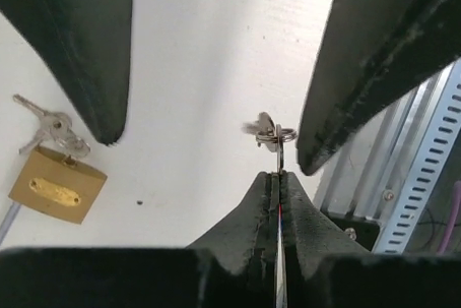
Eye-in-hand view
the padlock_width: 2 inches.
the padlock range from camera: 12 inches.
